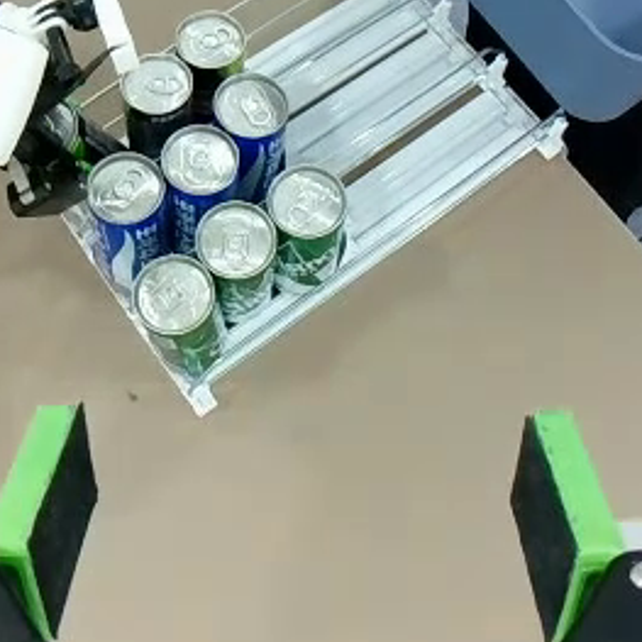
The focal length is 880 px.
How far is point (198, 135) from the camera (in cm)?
58.2
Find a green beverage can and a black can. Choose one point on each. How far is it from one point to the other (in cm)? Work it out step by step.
Green beverage can: pixel (174, 294), depth ≈ 54.0 cm
Black can: pixel (157, 91), depth ≈ 59.5 cm
Difference in the image plane ≈ 13.3 cm
Depth difference = 59.5 − 54.0 = 5.5 cm
Distance = √(difference in the image plane² + depth difference²) = √(13.3² + 5.5²) = 14.4 cm
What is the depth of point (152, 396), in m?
0.65
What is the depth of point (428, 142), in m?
0.73
